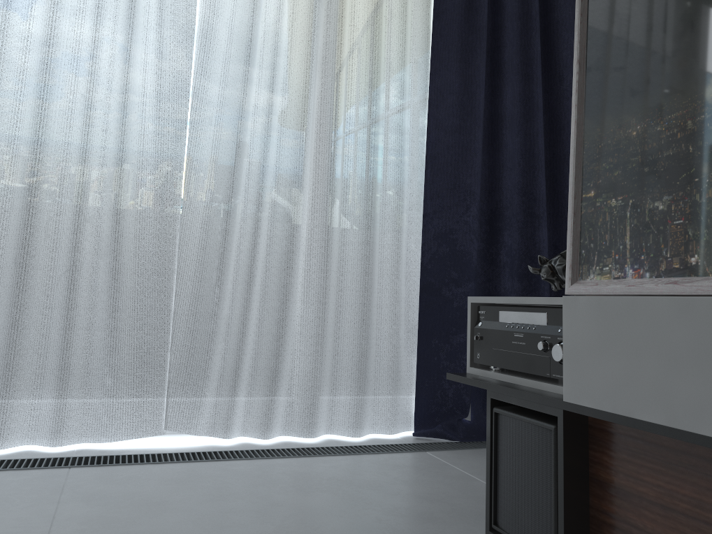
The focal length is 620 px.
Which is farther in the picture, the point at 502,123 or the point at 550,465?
the point at 502,123

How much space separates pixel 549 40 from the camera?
2.63m

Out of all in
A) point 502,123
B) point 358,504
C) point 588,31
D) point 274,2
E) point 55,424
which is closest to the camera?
point 588,31

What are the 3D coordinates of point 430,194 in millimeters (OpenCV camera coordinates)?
(290, -281, 2382)

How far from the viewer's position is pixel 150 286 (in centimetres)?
203

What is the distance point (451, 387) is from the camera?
237 centimetres

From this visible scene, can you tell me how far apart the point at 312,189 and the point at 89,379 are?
97cm

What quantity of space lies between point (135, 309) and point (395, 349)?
93cm

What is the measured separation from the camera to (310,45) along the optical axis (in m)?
2.20

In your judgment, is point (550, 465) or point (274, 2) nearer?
point (550, 465)

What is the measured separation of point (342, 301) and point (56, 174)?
1.05m

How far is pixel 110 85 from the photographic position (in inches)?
79.7

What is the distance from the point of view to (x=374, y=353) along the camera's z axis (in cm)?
231

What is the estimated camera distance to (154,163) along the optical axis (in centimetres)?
204

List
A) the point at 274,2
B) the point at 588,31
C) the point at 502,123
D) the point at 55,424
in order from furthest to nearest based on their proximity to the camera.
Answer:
the point at 502,123, the point at 274,2, the point at 55,424, the point at 588,31

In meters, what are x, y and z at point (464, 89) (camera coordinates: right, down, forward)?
(0.44, -0.72, 2.45)

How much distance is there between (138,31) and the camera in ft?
6.64

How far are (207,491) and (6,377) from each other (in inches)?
29.3

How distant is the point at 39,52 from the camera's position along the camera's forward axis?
191cm

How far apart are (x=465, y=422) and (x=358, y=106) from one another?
4.16ft

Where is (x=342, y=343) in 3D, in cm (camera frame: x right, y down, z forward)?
(-5, 28, 227)

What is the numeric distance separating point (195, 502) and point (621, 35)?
4.42ft

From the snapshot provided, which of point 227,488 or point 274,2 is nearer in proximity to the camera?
point 227,488
